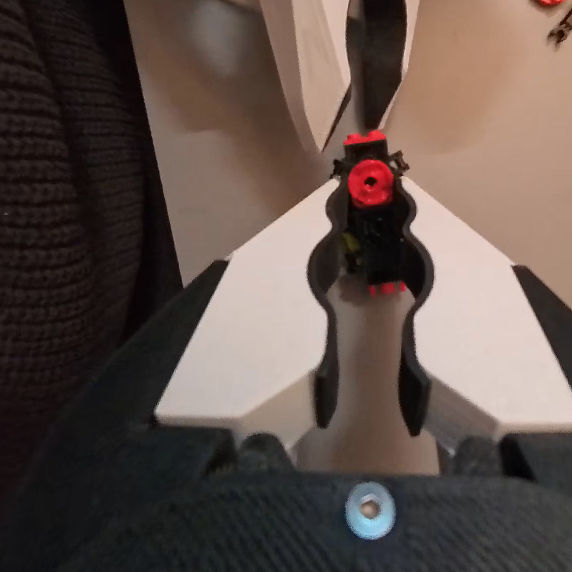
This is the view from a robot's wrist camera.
Q: Along the camera's viewing axis, how much farther is the surface at (135, 258) than the surface at (369, 214), in centimeters? Digits only.
A: 3.1
Q: Looking at this photo, what's the depth of the surface at (61, 70), in centimeters? Digits only.
A: 15.5
Q: Distance of the surface at (57, 170) from the lens, in centimeters? Digits only.
A: 13.8
Q: Is the surface at (288, 392) farther from the camera than the surface at (51, 359), or is it the other way around?
A: surface at (51, 359)
